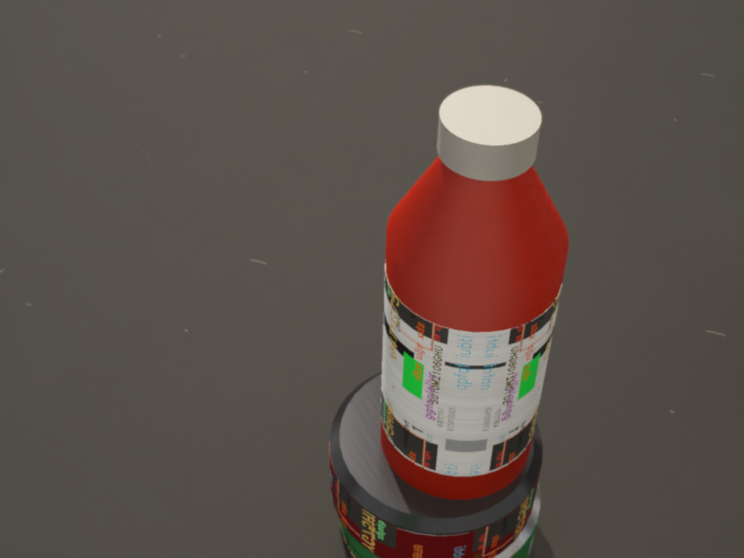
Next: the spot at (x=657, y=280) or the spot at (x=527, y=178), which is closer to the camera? In the comparison between the spot at (x=657, y=280) and the spot at (x=527, y=178), the closer to the camera is the spot at (x=527, y=178).
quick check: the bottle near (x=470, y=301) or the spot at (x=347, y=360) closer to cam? Comparing the bottle near (x=470, y=301) and the spot at (x=347, y=360), the smaller distance from the camera belongs to the bottle near (x=470, y=301).
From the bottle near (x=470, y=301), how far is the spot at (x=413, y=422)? The direct distance between the bottle near (x=470, y=301) and the spot at (x=413, y=422) works out to 70 mm.
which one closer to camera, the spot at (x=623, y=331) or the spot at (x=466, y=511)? Of the spot at (x=623, y=331) and the spot at (x=466, y=511), the lower depth value goes to the spot at (x=466, y=511).
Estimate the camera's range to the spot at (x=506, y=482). The distance from the camera to the spot at (x=506, y=482) is 403 mm.
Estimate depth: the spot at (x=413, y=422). From where the picture was taken, the spot at (x=413, y=422) is about 378 mm away.
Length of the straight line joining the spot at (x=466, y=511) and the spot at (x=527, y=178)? The direct distance between the spot at (x=466, y=511) and the spot at (x=527, y=178) works out to 139 mm.
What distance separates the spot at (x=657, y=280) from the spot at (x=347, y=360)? The 3D distance between the spot at (x=657, y=280) and the spot at (x=347, y=360) comes to 181 mm.
